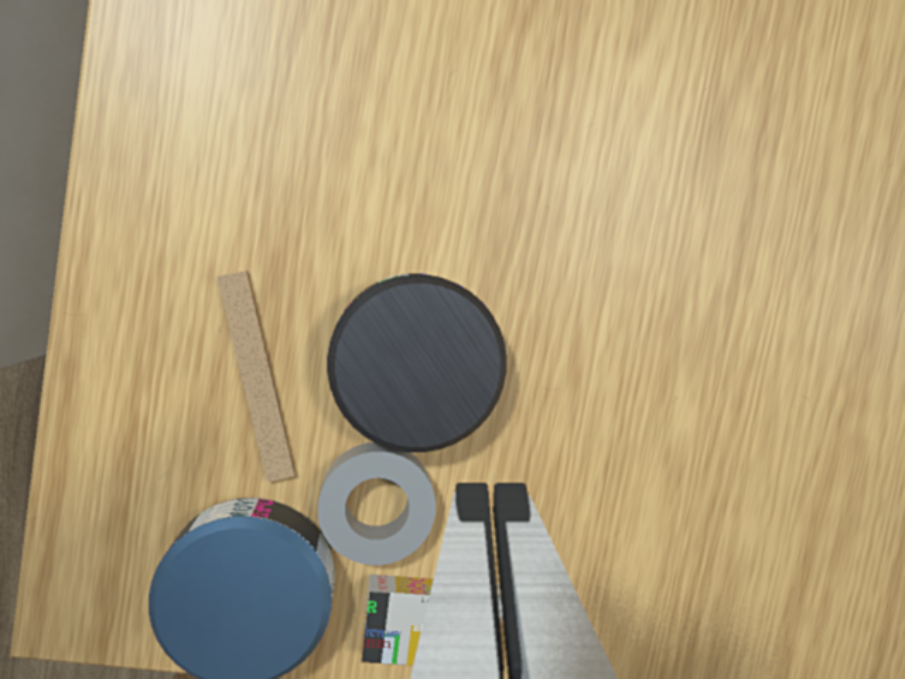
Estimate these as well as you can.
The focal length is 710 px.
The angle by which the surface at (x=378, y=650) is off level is 0 degrees.
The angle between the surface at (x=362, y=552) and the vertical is 90 degrees.
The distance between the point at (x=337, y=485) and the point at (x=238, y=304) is 101 mm.
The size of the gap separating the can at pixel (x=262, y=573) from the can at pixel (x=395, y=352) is 56 mm.
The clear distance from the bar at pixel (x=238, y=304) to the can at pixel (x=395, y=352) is 29 mm.
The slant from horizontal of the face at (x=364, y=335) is 0 degrees.
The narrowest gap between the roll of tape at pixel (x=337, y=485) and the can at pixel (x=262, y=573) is 4 mm.
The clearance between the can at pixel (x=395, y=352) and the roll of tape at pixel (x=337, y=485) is 5 mm.
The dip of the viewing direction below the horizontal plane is 81 degrees.
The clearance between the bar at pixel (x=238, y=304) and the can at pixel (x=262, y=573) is 9 mm.
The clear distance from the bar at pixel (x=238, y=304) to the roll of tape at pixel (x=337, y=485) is 15 mm.
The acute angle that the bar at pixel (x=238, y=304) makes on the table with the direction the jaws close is 78 degrees.
